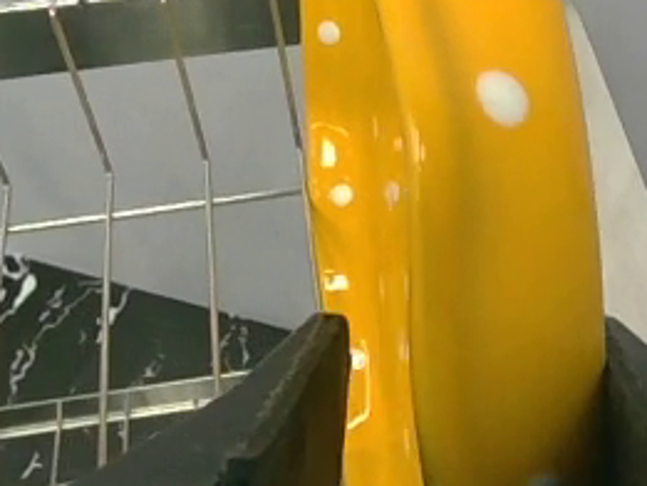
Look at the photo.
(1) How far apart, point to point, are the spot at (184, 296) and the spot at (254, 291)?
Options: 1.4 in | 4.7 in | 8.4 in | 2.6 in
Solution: 2.6 in
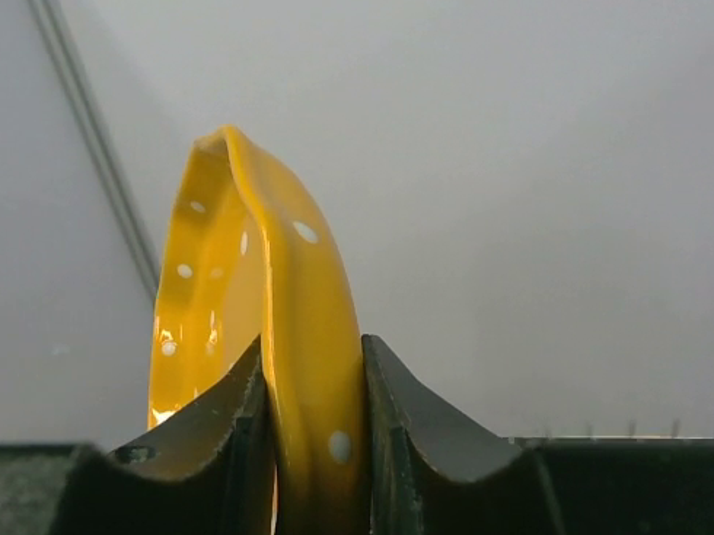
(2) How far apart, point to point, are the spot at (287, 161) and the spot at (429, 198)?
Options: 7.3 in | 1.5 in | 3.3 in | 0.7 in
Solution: 7.3 in
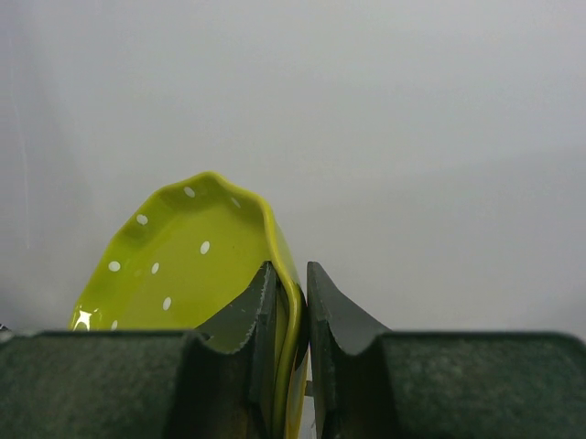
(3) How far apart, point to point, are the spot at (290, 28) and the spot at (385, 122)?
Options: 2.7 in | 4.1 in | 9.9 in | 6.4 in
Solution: 6.4 in
